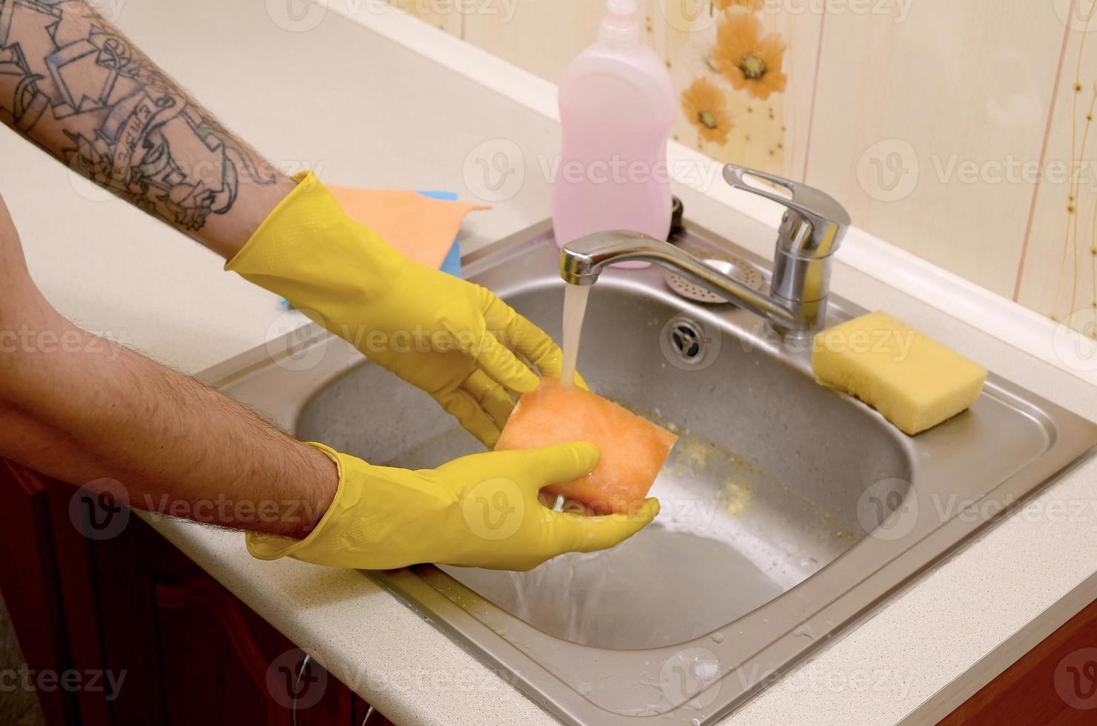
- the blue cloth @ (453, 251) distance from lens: 129 centimeters
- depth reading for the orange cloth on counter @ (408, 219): 131 centimeters
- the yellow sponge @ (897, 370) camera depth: 115 centimeters
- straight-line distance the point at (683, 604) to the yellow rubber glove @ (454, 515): 21 centimeters
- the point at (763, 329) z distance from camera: 124 centimeters
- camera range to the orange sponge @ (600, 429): 113 centimeters
